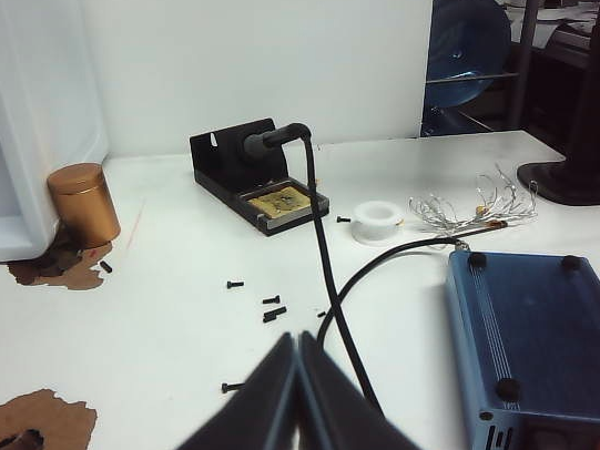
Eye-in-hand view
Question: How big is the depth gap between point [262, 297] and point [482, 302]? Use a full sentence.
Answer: The distance from the camera to point [262, 297] minus the distance to point [482, 302] comes out to 0.057 m.

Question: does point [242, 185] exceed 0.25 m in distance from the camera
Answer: Yep.

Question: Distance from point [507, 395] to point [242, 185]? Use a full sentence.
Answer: Measured point to point, point [242, 185] and point [507, 395] are 0.351 m apart.

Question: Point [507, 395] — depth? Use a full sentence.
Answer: Point [507, 395] appears at a camera distance of 0.268 m.

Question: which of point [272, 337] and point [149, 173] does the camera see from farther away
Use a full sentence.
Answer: Ranking point [272, 337] and point [149, 173] by depth, the farther comes out as point [149, 173].

